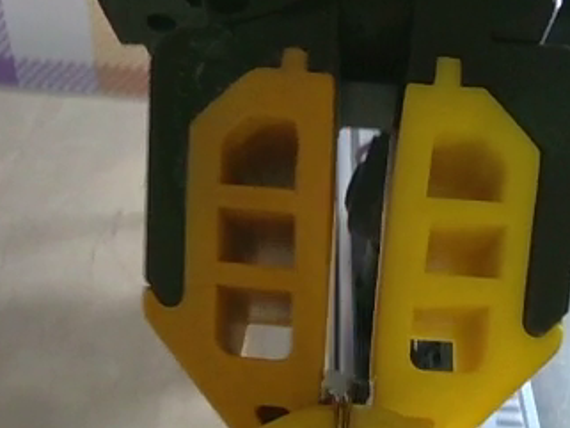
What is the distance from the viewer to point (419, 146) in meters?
0.093

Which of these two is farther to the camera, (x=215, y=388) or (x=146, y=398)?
(x=146, y=398)

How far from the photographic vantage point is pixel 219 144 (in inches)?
3.80

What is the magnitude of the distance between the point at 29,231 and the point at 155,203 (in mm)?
499

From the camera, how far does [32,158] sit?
62.8cm

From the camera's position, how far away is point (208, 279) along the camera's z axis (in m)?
0.097

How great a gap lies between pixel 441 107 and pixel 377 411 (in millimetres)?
41

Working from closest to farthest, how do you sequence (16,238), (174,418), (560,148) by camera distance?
(560,148), (174,418), (16,238)

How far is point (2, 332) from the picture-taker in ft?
1.612

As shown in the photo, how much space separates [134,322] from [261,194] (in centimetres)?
42.7

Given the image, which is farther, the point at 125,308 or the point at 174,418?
the point at 125,308

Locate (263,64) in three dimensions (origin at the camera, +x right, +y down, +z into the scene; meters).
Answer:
(-0.003, -0.021, 0.097)

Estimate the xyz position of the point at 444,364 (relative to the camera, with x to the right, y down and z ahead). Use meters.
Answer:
(0.023, 0.022, 0.099)

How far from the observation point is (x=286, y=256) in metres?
0.105

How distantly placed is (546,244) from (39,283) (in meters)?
0.484

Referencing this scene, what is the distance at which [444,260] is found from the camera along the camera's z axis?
0.100 meters

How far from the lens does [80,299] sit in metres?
0.516

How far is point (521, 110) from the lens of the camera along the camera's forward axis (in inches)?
3.63

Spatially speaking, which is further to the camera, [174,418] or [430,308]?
[174,418]

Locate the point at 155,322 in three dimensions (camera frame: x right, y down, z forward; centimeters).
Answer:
(-1.8, 1.5, 9.9)

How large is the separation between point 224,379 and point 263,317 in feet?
0.036

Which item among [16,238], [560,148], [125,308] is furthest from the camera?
[16,238]

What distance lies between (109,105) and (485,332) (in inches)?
25.31
